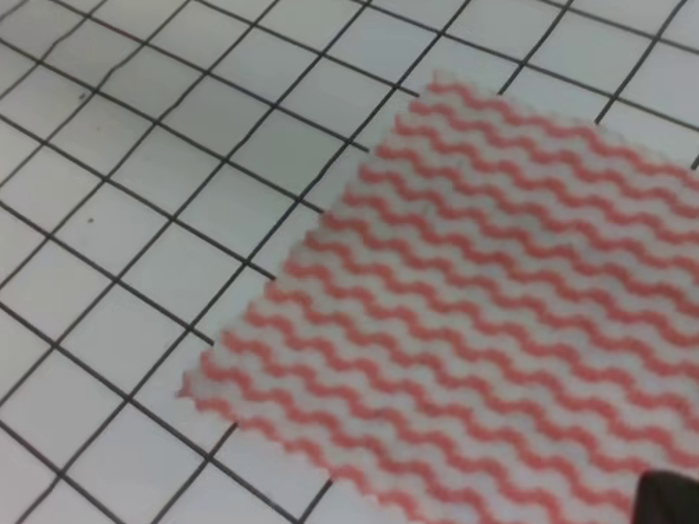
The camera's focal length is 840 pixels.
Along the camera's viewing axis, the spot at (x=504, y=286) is 0.354 m out.
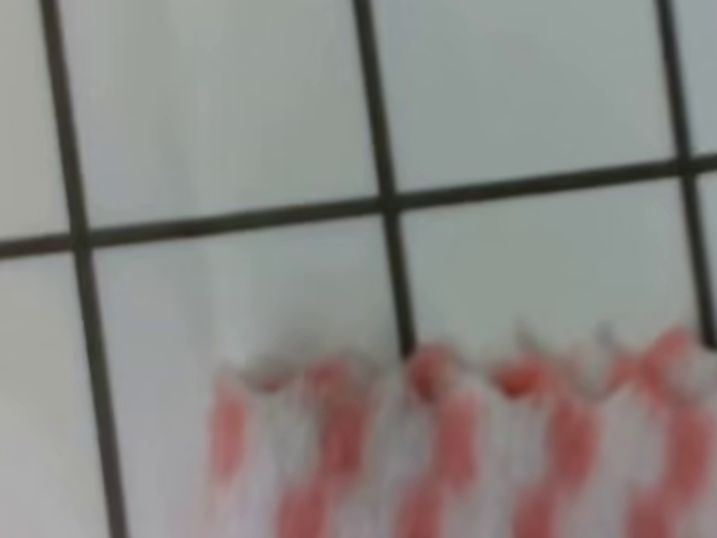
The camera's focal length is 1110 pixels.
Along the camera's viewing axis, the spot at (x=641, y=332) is 0.157 m out.
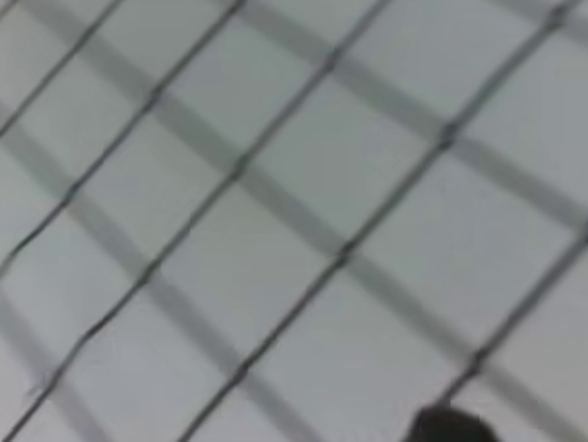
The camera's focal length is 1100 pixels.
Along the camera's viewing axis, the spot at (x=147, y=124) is 0.338 m out.
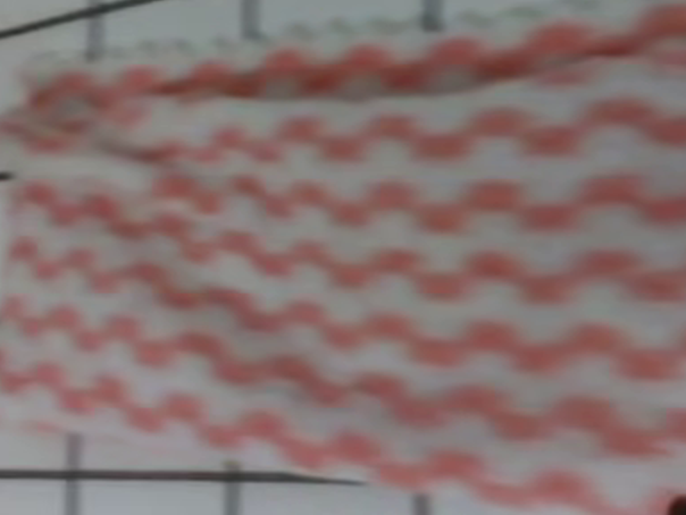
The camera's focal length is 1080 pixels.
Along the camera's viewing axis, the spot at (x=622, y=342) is 0.209 m out.
